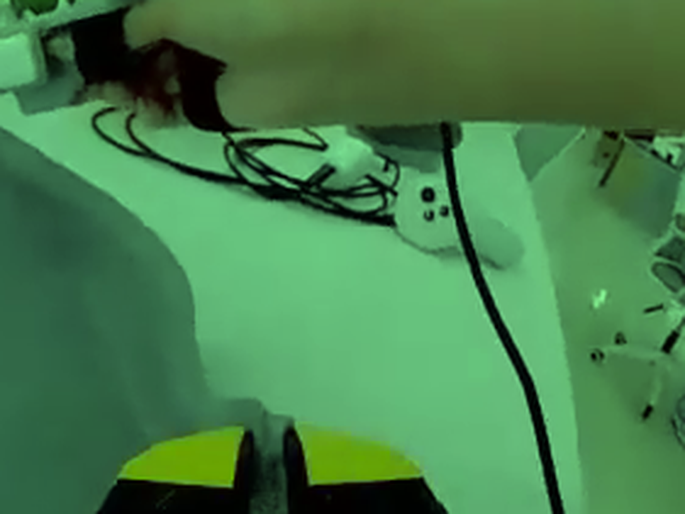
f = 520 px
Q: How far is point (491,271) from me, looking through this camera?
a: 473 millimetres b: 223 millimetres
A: a
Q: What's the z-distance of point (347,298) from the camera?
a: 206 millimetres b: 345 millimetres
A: b
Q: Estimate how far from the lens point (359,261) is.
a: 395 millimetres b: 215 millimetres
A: a
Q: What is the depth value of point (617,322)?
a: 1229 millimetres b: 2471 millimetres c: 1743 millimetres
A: b
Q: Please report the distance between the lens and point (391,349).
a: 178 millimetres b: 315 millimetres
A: b
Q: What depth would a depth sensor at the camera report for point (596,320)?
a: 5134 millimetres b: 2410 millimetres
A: b
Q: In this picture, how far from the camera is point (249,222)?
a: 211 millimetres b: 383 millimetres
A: b
